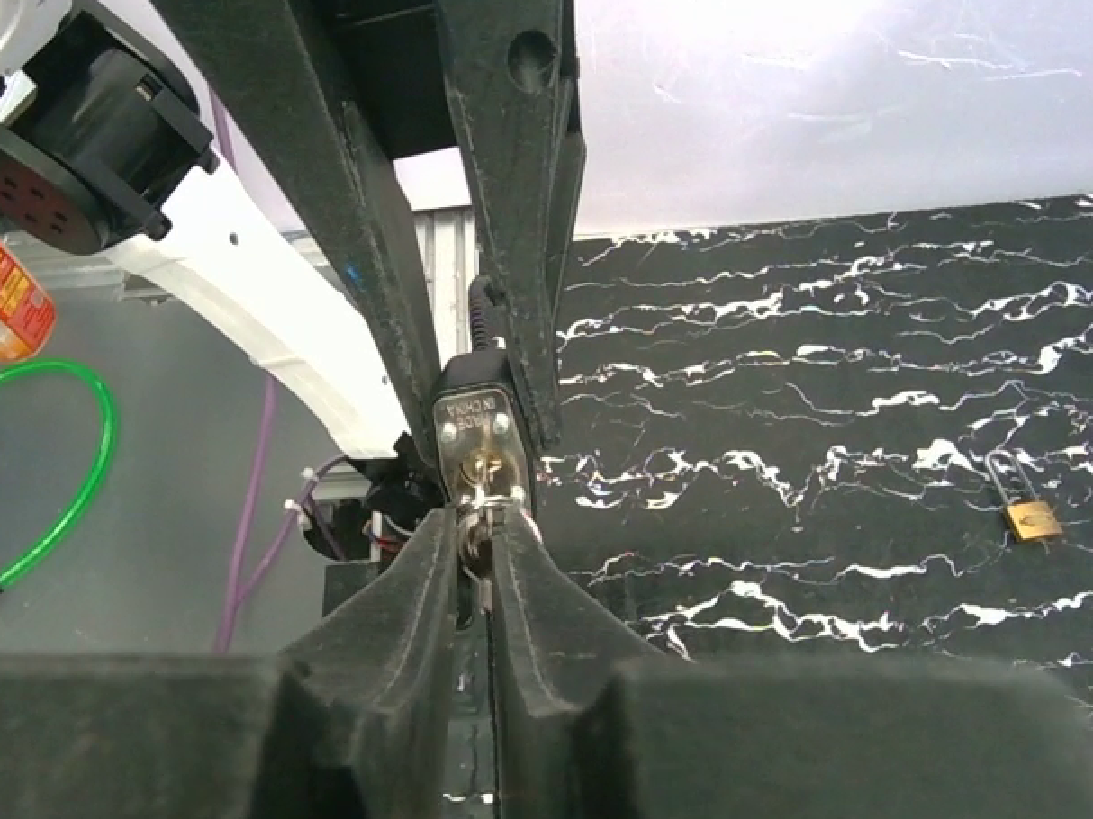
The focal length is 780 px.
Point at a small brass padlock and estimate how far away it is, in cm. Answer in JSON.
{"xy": [1029, 515], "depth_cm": 56.3}
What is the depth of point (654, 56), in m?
0.639
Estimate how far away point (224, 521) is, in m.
0.632
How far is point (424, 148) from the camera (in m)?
0.182
